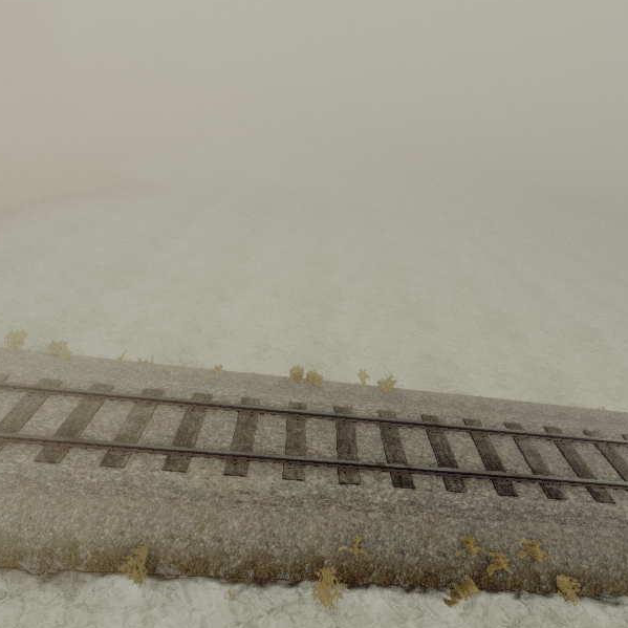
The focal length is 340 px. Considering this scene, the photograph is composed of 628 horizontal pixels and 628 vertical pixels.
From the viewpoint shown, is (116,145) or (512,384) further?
(116,145)

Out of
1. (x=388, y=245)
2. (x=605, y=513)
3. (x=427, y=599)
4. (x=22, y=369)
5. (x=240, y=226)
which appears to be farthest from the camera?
(x=388, y=245)

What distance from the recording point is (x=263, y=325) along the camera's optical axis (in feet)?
52.0

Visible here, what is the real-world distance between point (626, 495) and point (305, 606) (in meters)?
9.22

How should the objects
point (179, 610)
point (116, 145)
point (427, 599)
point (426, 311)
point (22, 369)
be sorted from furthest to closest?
point (116, 145), point (426, 311), point (22, 369), point (427, 599), point (179, 610)

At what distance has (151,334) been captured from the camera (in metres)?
14.0

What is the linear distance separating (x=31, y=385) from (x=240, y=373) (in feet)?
18.4

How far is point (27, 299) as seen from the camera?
14.6 m

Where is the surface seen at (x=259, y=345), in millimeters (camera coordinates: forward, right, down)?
(14527, -2348, 1368)

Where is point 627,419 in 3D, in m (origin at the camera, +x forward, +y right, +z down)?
(12.02, 11.56, 3.91)

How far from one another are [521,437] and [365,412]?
16.3 feet

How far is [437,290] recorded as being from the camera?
22004 mm

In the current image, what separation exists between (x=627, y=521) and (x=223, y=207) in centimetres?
2977

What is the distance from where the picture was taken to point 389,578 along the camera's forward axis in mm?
7141

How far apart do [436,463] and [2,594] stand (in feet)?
32.3

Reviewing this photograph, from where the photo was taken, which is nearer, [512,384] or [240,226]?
[512,384]

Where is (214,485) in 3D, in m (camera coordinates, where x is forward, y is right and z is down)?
(7.82, -2.33, 4.02)

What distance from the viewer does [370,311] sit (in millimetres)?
18375

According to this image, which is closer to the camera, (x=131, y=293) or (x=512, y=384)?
(x=512, y=384)
